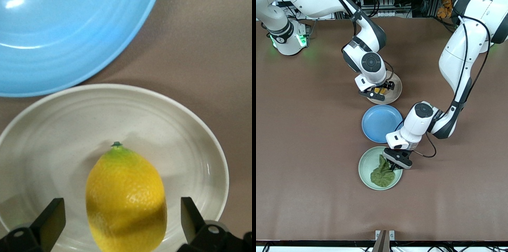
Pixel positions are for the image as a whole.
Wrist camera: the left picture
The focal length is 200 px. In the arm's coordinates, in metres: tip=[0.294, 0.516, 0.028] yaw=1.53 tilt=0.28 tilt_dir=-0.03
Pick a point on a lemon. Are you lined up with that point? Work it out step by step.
Lemon: at (125, 202)
Going straight down, the gripper lands at: (123, 200)
Error right in the image ≈ 0.004 m
Error up in the image ≈ 0.025 m
Image right, in the arm's axes = (cos(yaw), sin(yaw)) = (cos(1.53), sin(1.53)) = (0.041, 0.999)
Image up, in the arm's axes = (-sin(yaw), cos(yaw)) = (-0.999, 0.041)
Move = error right × image right + error up × image up = 0.004 × (0.041, 0.999) + 0.025 × (-0.999, 0.041) = (-0.025, 0.005) m
Target = tip + move = (0.294, 0.516) + (-0.025, 0.005) = (0.269, 0.521) m
Distance to move = √((-0.025)² + 0.005²) = 0.025 m
Lined up (within 0.02 m)? 0.025 ≥ 0.02, so no
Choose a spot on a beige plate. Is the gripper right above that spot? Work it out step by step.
Beige plate: at (35, 142)
Going straight down, the gripper lands at: (123, 200)
Error right in the image ≈ -0.068 m
Error up in the image ≈ 0.046 m
Image right, in the arm's axes = (cos(yaw), sin(yaw)) = (cos(1.53), sin(1.53)) = (0.041, 0.999)
Image up, in the arm's axes = (-sin(yaw), cos(yaw)) = (-0.999, 0.041)
Move = error right × image right + error up × image up = -0.068 × (0.041, 0.999) + 0.046 × (-0.999, 0.041) = (-0.049, -0.066) m
Target = tip + move = (0.294, 0.516) + (-0.049, -0.066) = (0.245, 0.450) m
Distance to move = √((-0.049)² + (-0.066)²) = 0.082 m
Lined up (within 0.02 m)? 0.082 ≥ 0.02, so no
